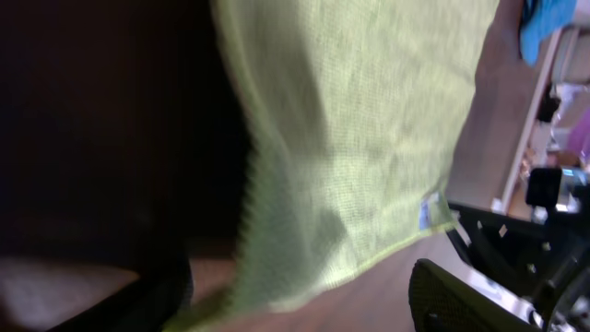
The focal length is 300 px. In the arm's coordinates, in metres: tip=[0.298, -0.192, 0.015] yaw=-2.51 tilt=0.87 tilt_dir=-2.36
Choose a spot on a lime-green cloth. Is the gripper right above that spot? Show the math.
Lime-green cloth: at (351, 70)
Where the gripper would land: (282, 265)
Gap right in the picture ≈ 0.061 m
Gap up in the picture ≈ 0.060 m
Picture right, in the arm's axes = (cos(yaw), sin(yaw)) = (cos(-2.51), sin(-2.51)) = (-0.807, -0.590)
Picture up, in the arm's axes = (-sin(yaw), cos(yaw)) = (0.590, -0.807)
Move = gap right * picture right + gap up * picture up = 0.061 * (-0.807, -0.590) + 0.060 * (0.590, -0.807) = (-0.014, -0.084) m
Goal = tip + move = (0.298, -0.192) + (-0.014, -0.084) = (0.284, -0.276) m
Length of the move = sqrt((-0.014)^2 + (-0.084)^2) = 0.085 m
Lined up (within 0.02 m)? 0.085 >= 0.02, so no
